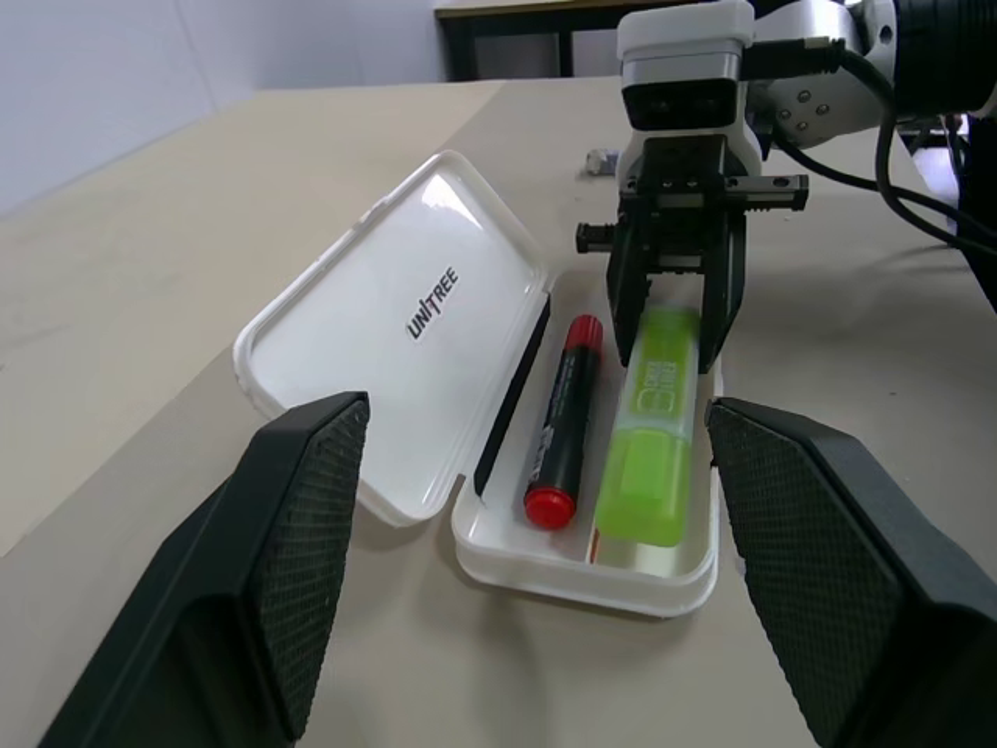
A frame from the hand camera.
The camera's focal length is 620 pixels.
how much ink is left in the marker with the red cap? can't tell from the photo
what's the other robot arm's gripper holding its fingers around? the bright green bottle-like item
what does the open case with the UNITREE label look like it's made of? It looks like glossy white plastic.
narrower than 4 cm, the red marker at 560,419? Yes
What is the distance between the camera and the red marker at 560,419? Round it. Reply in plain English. Roughly 25 cm from the viewpoint.
